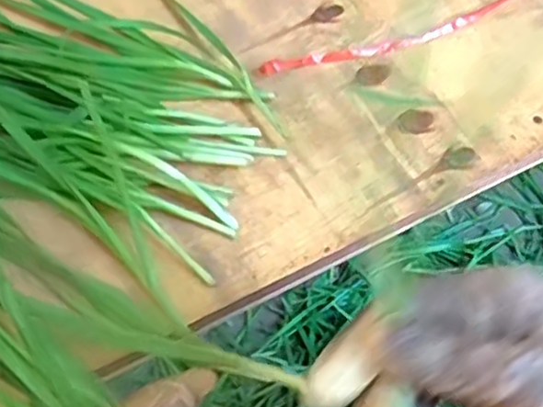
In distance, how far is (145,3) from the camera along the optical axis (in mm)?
537

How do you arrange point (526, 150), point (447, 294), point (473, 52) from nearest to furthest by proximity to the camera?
point (447, 294) < point (526, 150) < point (473, 52)

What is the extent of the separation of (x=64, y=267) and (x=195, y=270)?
0.242 ft

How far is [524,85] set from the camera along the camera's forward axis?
1.594 ft

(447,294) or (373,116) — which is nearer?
(447,294)

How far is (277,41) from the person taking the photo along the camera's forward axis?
0.52m

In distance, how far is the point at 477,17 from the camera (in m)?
0.52

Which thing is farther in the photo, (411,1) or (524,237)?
(524,237)

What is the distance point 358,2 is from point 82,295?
1.003ft

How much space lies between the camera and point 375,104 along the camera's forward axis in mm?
476

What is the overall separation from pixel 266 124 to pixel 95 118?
10.8 cm

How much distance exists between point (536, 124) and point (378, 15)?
147 mm

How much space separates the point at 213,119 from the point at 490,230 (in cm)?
79.1

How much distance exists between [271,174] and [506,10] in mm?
235

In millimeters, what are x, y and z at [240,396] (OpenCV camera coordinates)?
(-43, 273, 958)

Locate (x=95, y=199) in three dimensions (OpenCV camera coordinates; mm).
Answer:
(-101, -1, 409)

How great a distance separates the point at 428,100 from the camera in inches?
18.86

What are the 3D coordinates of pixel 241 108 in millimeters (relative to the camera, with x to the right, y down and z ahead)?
(-19, -63, 475)

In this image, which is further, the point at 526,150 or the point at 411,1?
the point at 411,1

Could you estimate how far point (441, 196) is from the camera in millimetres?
434

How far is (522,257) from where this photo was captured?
1093 millimetres

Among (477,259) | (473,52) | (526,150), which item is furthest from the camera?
(477,259)

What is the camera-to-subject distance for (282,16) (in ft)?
1.75
